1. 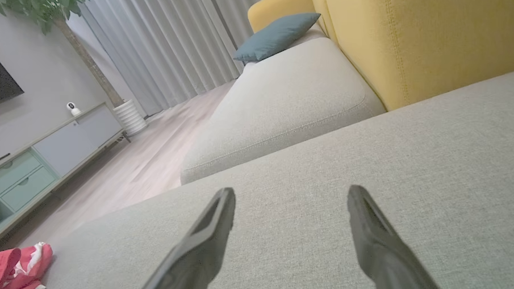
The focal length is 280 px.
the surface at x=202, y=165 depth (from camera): 73.6 cm.
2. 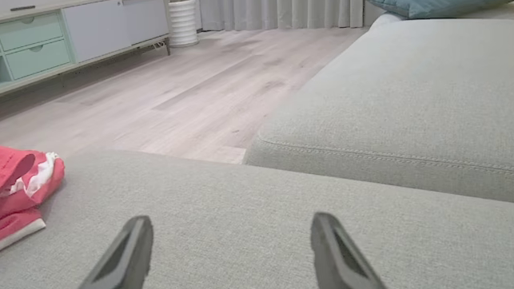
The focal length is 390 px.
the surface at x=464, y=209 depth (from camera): 38.3 cm.
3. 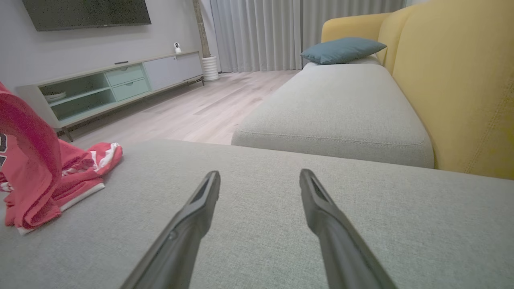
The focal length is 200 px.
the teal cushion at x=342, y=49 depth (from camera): 139.3 cm.
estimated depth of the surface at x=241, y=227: 24.2 cm.
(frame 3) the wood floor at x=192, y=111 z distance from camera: 198.2 cm.
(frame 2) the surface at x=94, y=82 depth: 264.0 cm.
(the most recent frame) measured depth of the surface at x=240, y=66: 386.4 cm.
